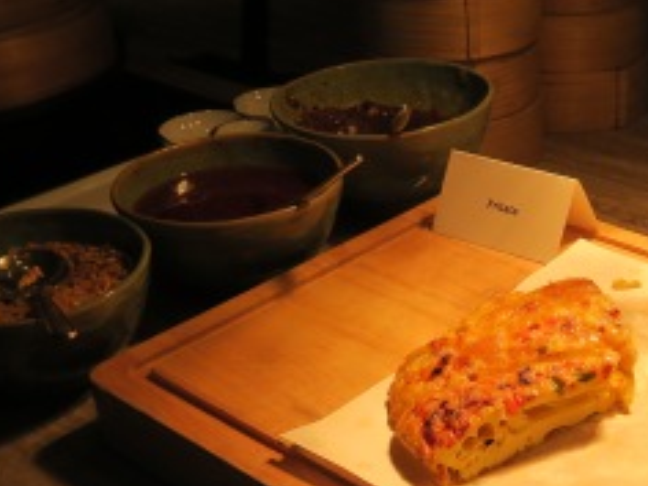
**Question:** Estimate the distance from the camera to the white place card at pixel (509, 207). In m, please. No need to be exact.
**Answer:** 0.85m

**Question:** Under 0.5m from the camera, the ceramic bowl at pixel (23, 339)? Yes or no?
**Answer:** no

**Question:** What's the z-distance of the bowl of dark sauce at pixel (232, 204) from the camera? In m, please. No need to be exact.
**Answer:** 0.86m

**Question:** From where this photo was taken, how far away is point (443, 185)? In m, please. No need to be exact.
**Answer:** 0.88m

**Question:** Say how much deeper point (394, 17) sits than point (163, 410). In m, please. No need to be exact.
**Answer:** 0.26m

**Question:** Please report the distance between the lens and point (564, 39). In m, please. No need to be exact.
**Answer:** 1.08m

